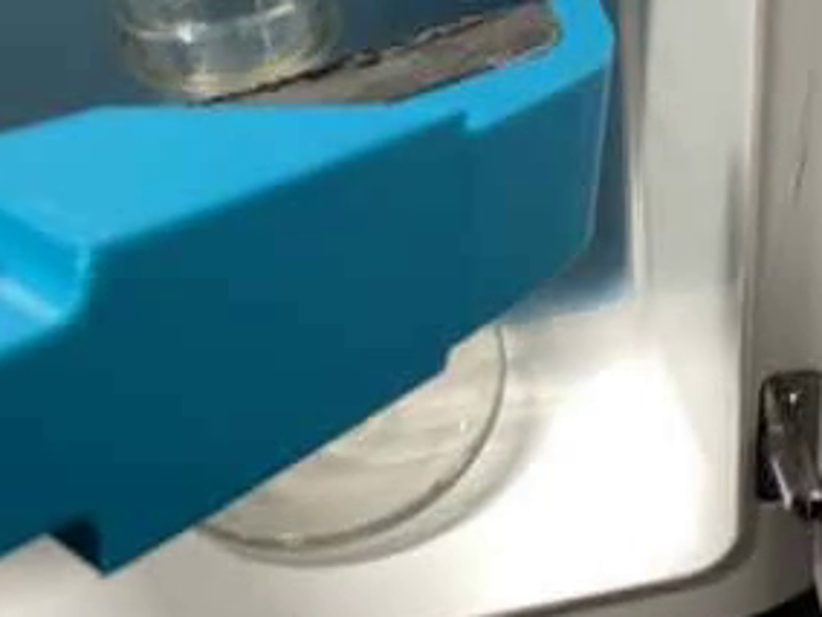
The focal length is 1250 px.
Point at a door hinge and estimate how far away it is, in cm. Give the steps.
Location: (788, 476)
Edge pixels: (772, 378), (816, 522)
Apparent span = sqrt((816 - 772)^2 + (522 - 378)^2) = 151 px
Actual span ≈ 2.7 cm
Depth = focal length * actual span / apparent span = 1250 * 2.7 / 151 = 22.4 cm
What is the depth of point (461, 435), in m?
0.29
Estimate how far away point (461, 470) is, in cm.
28.2
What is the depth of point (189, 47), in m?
0.21
